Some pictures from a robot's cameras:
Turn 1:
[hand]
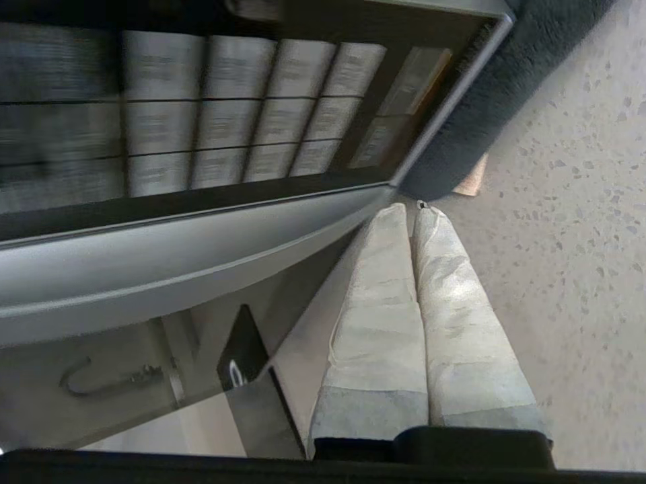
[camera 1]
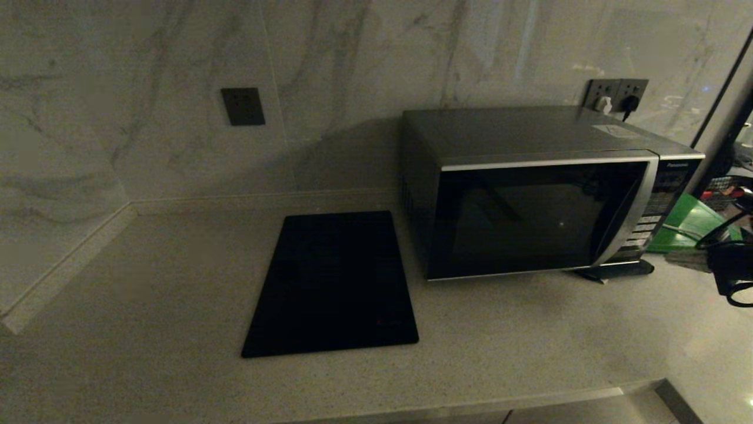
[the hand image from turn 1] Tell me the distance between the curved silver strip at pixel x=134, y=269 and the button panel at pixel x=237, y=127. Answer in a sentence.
The direct distance between the curved silver strip at pixel x=134, y=269 and the button panel at pixel x=237, y=127 works out to 2.5 inches.

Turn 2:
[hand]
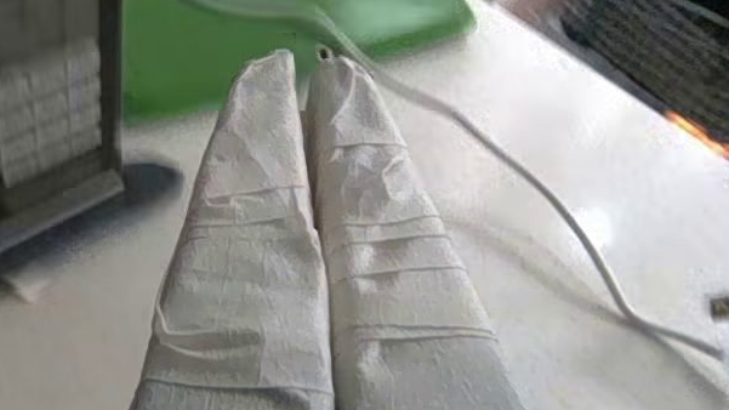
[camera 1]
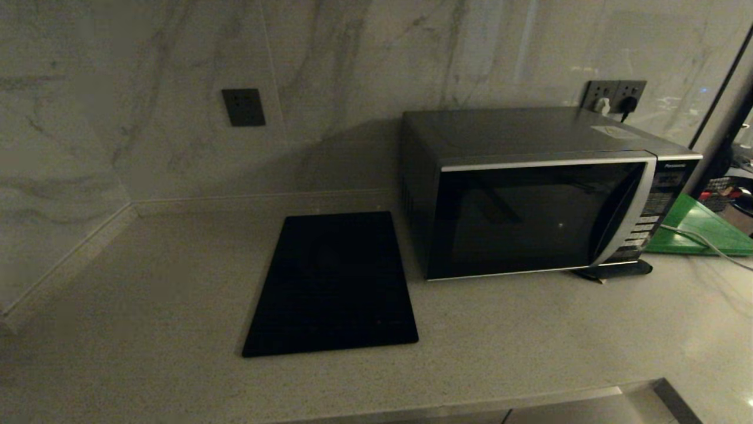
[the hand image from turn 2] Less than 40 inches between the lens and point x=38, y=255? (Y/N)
Y

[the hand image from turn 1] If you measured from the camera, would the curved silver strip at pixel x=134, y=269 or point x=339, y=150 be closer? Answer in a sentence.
Looking at the curved silver strip at pixel x=134, y=269 and point x=339, y=150, the camera sits closer to the curved silver strip at pixel x=134, y=269.

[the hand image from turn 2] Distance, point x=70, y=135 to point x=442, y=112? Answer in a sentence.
Measured in 3D, the distance from point x=70, y=135 to point x=442, y=112 is 14.1 inches.

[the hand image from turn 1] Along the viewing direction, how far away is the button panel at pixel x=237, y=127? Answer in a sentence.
The distance between the lens and the button panel at pixel x=237, y=127 is 5.8 inches.

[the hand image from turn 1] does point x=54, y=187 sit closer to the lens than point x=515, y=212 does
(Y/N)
Y

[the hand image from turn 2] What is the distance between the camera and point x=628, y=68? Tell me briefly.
Point x=628, y=68 is at a depth of 49.3 inches.

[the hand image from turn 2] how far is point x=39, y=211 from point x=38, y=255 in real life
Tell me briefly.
From point x=38, y=255 to point x=39, y=211 it is 1.7 inches.

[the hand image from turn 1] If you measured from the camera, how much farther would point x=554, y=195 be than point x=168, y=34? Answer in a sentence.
Seen from the camera, point x=554, y=195 lies further off than point x=168, y=34 by about 2.8 inches.

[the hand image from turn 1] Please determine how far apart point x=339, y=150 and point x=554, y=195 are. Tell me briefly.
Between point x=339, y=150 and point x=554, y=195, the distance is 3.8 inches.

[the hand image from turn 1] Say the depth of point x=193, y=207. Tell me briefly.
Point x=193, y=207 lies at roughly 6.6 inches from the camera.

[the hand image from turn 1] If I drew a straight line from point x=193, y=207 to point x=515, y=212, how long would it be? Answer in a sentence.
Taking depth into account, point x=193, y=207 and point x=515, y=212 are 5.7 inches apart.

